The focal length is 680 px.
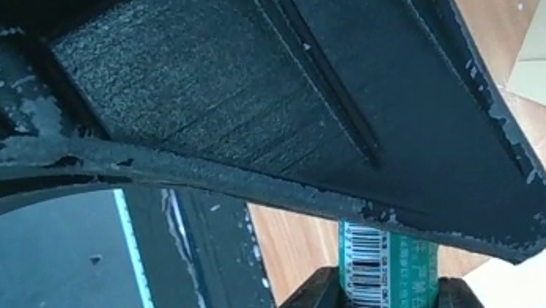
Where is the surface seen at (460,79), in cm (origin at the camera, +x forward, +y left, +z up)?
(11.4, -3.2, 1.3)

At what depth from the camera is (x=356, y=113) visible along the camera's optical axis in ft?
0.368

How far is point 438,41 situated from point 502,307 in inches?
12.11

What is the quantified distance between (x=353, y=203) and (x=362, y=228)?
1.1 centimetres

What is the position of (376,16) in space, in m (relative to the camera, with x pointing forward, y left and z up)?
(0.114, -0.018, 0.023)

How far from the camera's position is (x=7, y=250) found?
692 millimetres

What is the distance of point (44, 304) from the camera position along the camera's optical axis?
655 mm

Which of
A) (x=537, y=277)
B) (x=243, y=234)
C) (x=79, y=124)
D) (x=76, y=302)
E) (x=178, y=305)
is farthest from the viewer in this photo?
(x=76, y=302)

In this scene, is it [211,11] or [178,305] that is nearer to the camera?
[211,11]

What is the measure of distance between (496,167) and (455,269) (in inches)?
11.99

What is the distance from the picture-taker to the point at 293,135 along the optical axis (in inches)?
4.48

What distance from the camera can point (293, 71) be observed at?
11.4cm

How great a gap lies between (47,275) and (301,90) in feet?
1.930

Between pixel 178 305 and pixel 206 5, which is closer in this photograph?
pixel 206 5

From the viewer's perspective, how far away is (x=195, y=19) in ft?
0.376

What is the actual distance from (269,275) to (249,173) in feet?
1.289

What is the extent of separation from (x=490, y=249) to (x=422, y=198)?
1.6cm

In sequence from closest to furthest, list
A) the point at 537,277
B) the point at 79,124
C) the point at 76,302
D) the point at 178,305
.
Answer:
the point at 79,124 → the point at 537,277 → the point at 178,305 → the point at 76,302

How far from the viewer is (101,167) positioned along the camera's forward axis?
0.105 meters

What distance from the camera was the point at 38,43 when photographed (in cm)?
11.0

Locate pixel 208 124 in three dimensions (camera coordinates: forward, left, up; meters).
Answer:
(0.114, 0.010, 0.005)

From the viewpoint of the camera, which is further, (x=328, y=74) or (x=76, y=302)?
(x=76, y=302)

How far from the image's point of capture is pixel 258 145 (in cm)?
11.4
